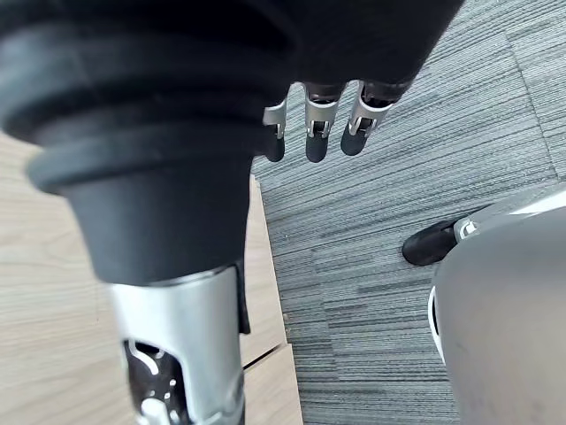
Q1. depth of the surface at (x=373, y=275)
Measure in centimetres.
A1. around 59.9 centimetres

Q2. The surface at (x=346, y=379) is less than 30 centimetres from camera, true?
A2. no

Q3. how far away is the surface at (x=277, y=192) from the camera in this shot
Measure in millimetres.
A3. around 737 millimetres

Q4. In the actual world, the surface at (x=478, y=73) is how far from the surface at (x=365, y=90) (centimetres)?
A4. around 59.8 centimetres

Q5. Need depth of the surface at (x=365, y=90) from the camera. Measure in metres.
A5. around 0.125 metres

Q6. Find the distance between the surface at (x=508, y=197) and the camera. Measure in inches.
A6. around 19.5 inches

